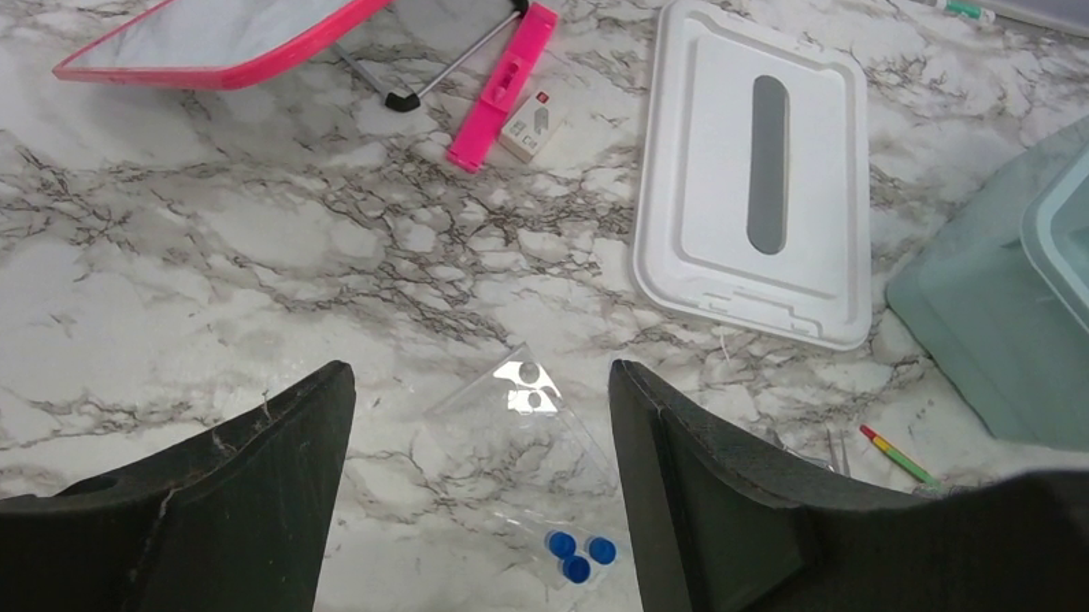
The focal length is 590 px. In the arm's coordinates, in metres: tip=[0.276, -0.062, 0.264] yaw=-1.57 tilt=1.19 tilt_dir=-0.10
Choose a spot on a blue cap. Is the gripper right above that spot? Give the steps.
Blue cap: pixel (603, 551)
Going straight down, the gripper lands at: (402, 440)
Error right in the picture ≈ 0.100 m
Error up in the picture ≈ -0.060 m
Picture right, in the arm's axes = (cos(yaw), sin(yaw)) = (cos(-1.57), sin(-1.57)) = (0.001, -1.000)
Picture up, in the arm's axes = (-sin(yaw), cos(yaw)) = (1.000, 0.001)
Move = error right × picture right + error up × picture up = 0.100 × (0.001, -1.000) + (-0.060) × (1.000, 0.001) = (-0.060, -0.100) m
New position = tip + move = (0.276, -0.062) + (-0.060, -0.100) = (0.216, -0.162) m
Distance to move = √((-0.060)² + (-0.100)²) = 0.117 m
Lined up (within 0.02 m)? 0.117 ≥ 0.02, so no
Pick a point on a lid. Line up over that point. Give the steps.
Lid: pixel (752, 240)
Going straight down, the gripper lands at: (402, 440)
Error right in the picture ≈ 0.264 m
Error up in the picture ≈ 0.158 m
Picture right, in the arm's axes = (cos(yaw), sin(yaw)) = (cos(-1.57), sin(-1.57)) = (0.001, -1.000)
Picture up, in the arm's axes = (-sin(yaw), cos(yaw)) = (1.000, 0.001)
Move = error right × picture right + error up × picture up = 0.264 × (0.001, -1.000) + 0.158 × (1.000, 0.001) = (0.158, -0.264) m
New position = tip + move = (0.276, -0.062) + (0.158, -0.264) = (0.434, -0.326) m
Distance to move = √(0.158² + (-0.264)²) = 0.308 m
Lined up to begin with (within 0.02 m)? 0.308 ≥ 0.02, so no
